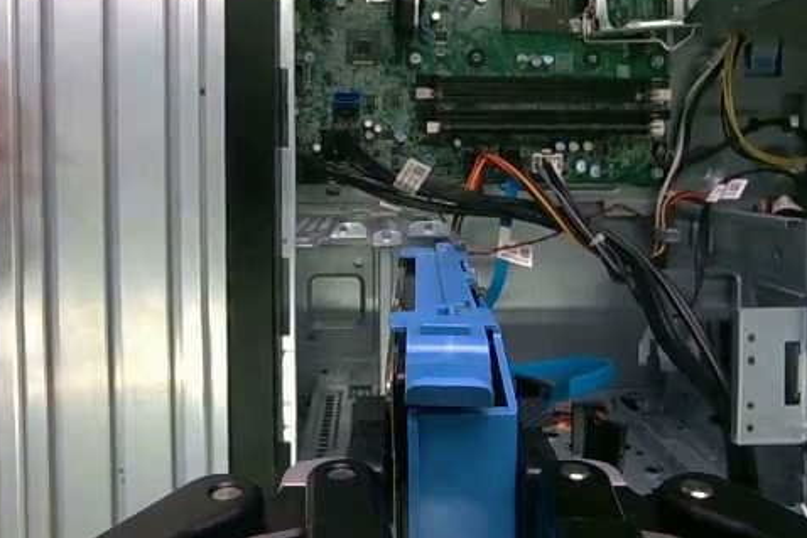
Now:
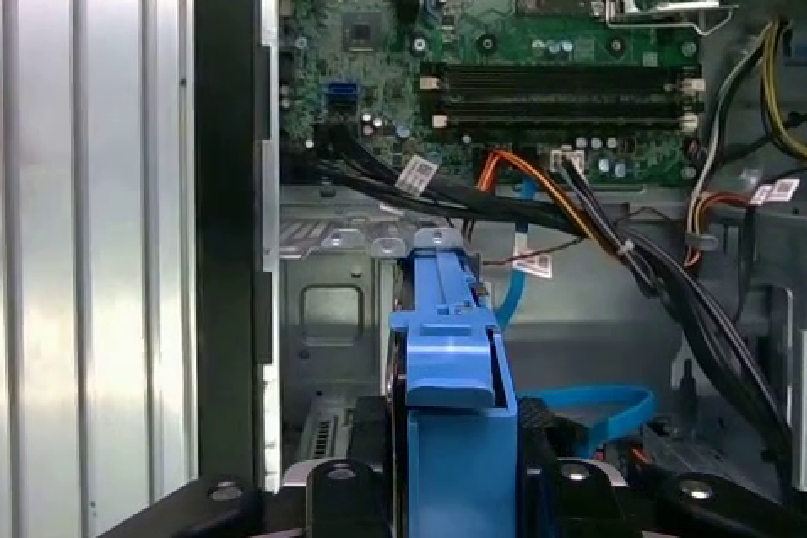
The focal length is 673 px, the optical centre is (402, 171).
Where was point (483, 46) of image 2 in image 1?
[473, 59]
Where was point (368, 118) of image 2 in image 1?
[370, 124]
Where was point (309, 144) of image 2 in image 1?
[317, 147]
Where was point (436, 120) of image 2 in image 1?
[430, 126]
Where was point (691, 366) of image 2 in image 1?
[655, 346]
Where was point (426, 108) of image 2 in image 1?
[421, 115]
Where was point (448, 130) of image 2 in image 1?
[441, 135]
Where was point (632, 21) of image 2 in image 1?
[606, 37]
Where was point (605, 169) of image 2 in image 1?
[582, 170]
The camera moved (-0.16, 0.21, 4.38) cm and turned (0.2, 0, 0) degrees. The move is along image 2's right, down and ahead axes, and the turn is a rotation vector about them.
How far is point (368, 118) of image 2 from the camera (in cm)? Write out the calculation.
In image 1: (370, 124)
Lens distortion: small
With the camera's turn undone = (370, 124) rotated by (-0.2, 0, 0) degrees = (370, 126)
Parallax in y = 126 − 118 = 8 px, too small to triangulate
Estimated depth ≈ 36.8 cm
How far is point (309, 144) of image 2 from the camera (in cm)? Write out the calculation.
In image 1: (317, 147)
Lens distortion: small
With the camera's turn undone = (317, 147) rotated by (-0.2, 0, 0) degrees = (317, 149)
Parallax in x = 317 − 309 = 8 px, too small to triangulate
Estimated depth ≈ 36.4 cm
